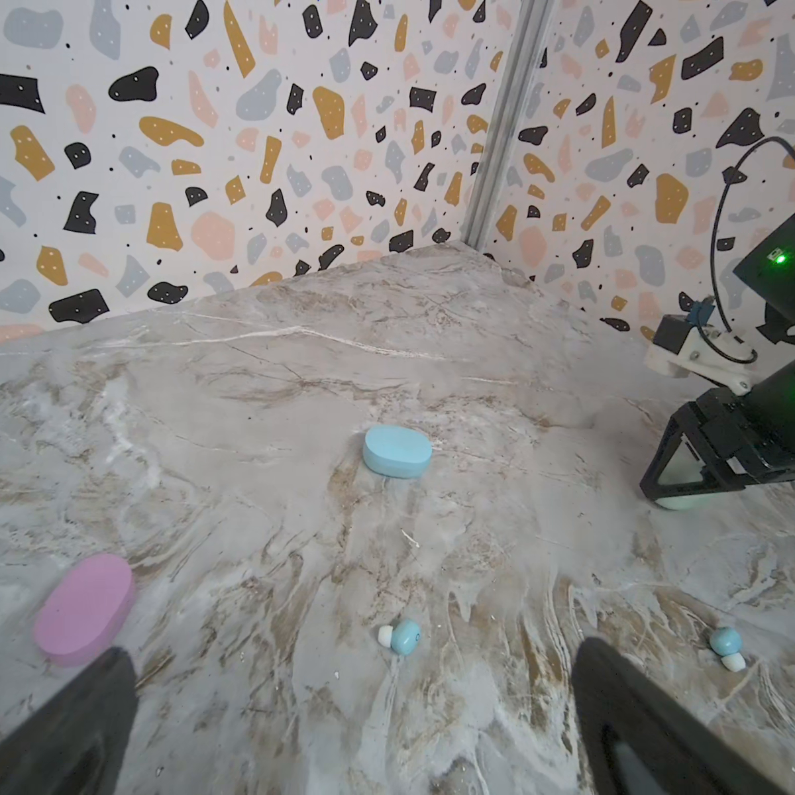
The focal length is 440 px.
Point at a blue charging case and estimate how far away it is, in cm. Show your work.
Pixel: (397, 448)
Edge pixels: (364, 448), (430, 455)
Size in pixels = √((430 − 364)² + (455 − 448)²) = 66 px
Actual size ≈ 5.7 cm
Distance = focal length × actual size ÷ size in pixels = 440 × 5.7 ÷ 66 = 38.0 cm
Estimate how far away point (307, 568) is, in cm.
31.9
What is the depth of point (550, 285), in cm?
77.3
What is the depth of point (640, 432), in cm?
47.9
